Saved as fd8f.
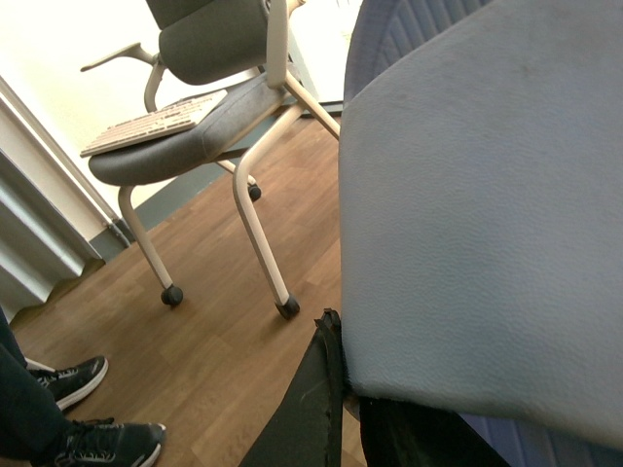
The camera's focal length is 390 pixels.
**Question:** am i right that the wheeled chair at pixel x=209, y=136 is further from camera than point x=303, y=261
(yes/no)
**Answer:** no

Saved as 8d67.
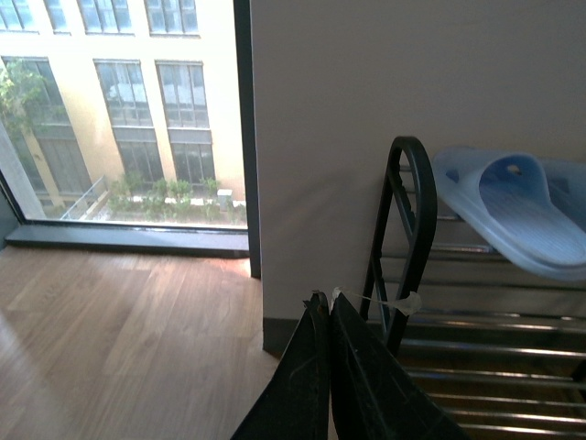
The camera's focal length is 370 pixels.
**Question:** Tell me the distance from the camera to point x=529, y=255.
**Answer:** 0.324 m

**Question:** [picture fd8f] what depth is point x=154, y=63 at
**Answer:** 0.956 m

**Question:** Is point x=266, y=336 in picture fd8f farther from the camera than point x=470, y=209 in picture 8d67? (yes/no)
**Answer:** yes

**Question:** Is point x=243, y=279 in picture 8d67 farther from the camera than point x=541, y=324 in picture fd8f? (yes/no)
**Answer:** yes

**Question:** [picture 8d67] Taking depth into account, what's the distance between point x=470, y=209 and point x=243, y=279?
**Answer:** 0.720 m

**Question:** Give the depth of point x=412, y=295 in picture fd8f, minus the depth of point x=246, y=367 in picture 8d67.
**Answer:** -0.714 m

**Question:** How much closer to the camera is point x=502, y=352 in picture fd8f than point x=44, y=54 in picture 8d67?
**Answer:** 0.799 m

